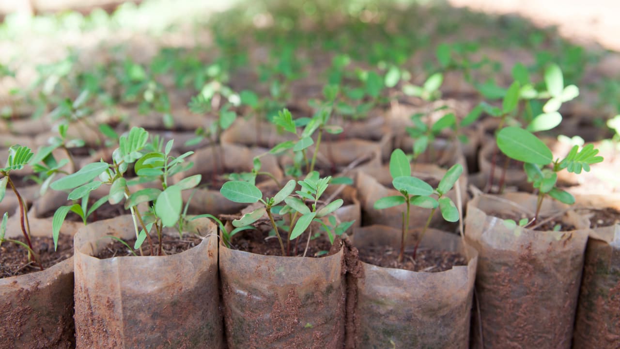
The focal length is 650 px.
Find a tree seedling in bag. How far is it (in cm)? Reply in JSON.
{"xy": [121, 187], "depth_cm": 34.0}
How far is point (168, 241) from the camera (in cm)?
41.3
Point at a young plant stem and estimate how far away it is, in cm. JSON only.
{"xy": [23, 221], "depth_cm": 41.0}
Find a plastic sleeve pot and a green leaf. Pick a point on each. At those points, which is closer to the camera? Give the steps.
Plastic sleeve pot: pixel (146, 293), depth ≈ 36.5 cm
Green leaf: pixel (80, 176), depth ≈ 32.6 cm
Depths: 32.6 < 36.5
Answer: green leaf
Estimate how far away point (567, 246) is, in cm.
41.6
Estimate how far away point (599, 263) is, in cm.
42.6
